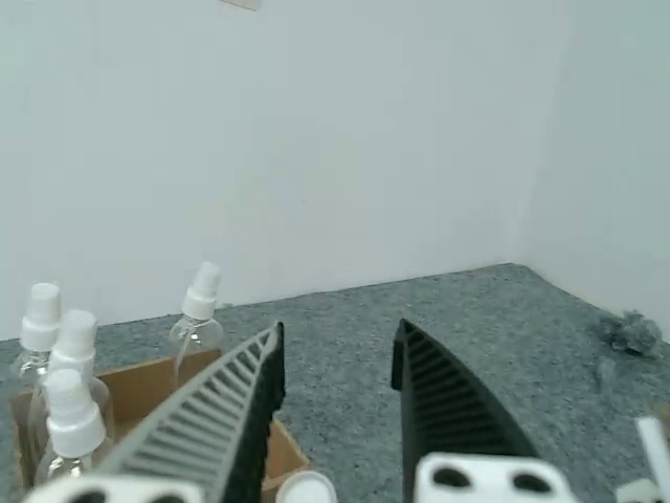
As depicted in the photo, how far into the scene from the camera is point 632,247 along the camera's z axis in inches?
29.39

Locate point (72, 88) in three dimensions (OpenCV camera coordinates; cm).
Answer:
(-27.1, -17.5, 49.1)

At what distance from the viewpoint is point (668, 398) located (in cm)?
58.9

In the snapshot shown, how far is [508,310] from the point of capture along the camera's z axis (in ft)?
2.422

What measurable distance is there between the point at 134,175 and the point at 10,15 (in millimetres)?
187

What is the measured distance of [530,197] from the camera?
34.07 inches

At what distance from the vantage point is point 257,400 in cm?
10.0

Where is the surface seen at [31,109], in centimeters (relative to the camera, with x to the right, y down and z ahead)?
(-31.0, -15.1, 48.5)

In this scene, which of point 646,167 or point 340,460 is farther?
point 646,167

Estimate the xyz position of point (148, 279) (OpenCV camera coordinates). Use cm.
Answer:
(-24.0, 2.8, 61.0)

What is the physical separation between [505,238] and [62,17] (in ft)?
2.439

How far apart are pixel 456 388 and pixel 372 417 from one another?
436 millimetres

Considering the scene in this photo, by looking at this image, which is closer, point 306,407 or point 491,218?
point 306,407

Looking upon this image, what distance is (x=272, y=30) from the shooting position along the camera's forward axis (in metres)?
0.554

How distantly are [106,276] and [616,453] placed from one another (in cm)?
61.5

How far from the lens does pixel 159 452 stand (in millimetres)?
82

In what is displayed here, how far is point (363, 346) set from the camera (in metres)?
0.620

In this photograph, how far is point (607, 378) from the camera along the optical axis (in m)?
0.617

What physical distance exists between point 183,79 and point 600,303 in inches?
28.85

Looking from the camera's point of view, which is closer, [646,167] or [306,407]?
[306,407]

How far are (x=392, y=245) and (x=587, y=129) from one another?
1.201ft
